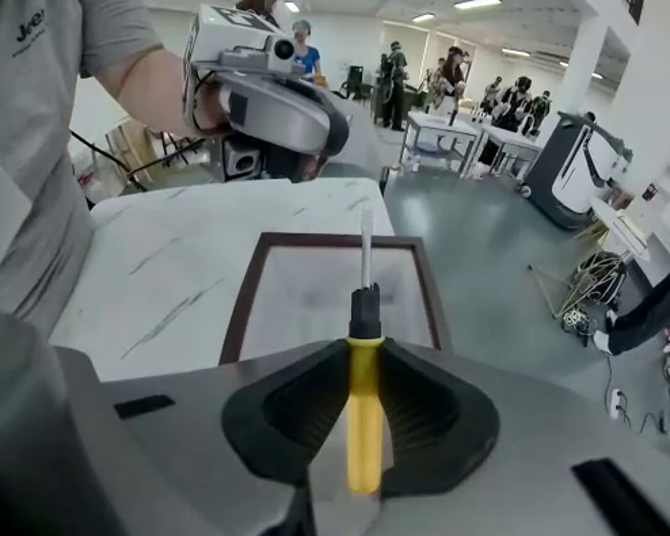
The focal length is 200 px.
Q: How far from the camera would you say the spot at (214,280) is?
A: Approximately 0.244 m.
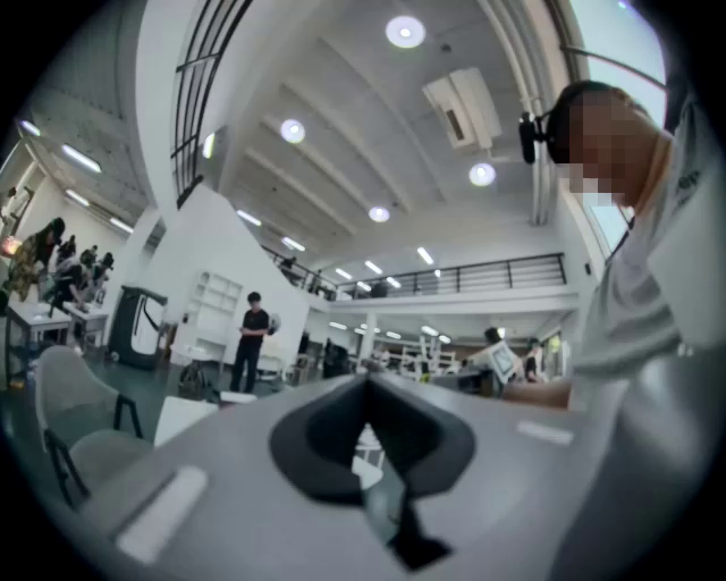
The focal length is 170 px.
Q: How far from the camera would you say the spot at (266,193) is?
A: Approximately 5.892 m.
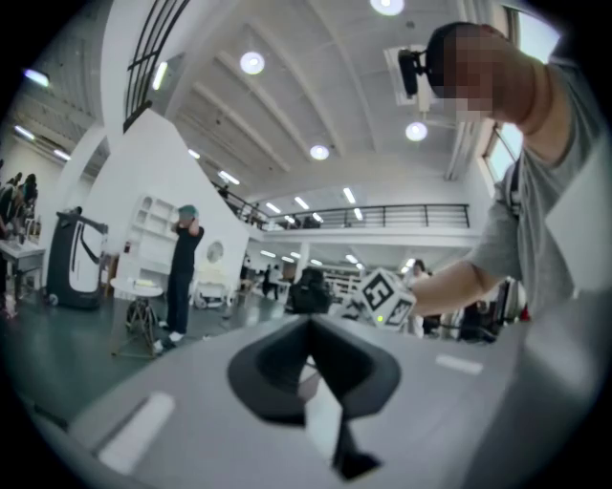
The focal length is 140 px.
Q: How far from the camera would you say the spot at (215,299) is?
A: Approximately 2.884 m.
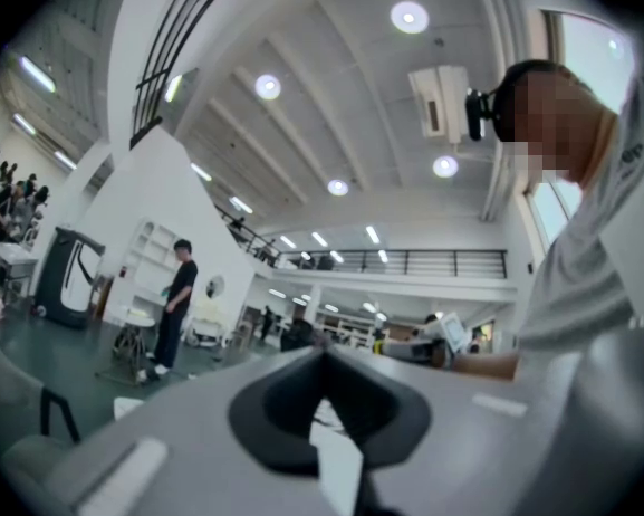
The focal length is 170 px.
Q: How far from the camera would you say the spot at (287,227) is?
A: Approximately 7.664 m.
